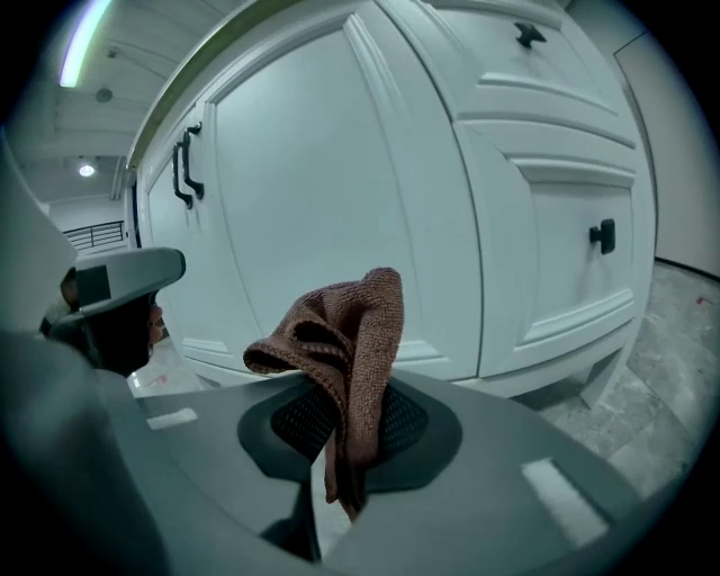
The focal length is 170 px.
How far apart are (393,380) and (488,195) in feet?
0.444

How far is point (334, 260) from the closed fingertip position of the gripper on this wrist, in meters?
0.080

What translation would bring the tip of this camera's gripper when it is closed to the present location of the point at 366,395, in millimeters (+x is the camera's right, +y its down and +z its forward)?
(11, 1, -34)

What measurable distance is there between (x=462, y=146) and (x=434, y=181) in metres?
0.035

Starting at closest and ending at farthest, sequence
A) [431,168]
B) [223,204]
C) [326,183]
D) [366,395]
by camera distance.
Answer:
[366,395]
[431,168]
[326,183]
[223,204]

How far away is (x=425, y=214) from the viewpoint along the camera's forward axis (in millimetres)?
112

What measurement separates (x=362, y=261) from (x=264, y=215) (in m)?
0.104

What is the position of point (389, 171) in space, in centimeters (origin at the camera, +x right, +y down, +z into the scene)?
(2.3, -8.1, 11.0)

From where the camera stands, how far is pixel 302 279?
0.152 m

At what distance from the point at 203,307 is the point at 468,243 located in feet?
1.124

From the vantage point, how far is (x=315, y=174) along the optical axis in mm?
123

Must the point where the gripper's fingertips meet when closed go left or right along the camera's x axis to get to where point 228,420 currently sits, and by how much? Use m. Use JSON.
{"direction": "left", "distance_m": 0.037}

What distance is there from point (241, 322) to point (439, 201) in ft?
0.807

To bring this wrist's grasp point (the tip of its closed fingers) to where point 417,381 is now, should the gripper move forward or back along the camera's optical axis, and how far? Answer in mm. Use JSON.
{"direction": "back", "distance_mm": 32}

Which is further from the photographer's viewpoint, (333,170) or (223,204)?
(223,204)

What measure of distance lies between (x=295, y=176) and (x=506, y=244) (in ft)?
0.583

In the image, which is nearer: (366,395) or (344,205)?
(366,395)

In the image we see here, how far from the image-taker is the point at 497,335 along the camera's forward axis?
121 millimetres

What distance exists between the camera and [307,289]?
0.154 metres

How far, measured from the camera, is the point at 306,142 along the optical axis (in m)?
0.117

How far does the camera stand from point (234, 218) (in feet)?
0.503

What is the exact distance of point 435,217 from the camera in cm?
11.1

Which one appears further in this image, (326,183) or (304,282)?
(304,282)

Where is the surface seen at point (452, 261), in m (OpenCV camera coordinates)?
(0.071, -0.015, 0.116)

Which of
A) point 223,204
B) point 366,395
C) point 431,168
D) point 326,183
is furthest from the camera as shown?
point 223,204

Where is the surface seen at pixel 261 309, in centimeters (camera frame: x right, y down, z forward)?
(-10.8, 3.1, 17.5)

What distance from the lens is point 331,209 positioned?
0.129m
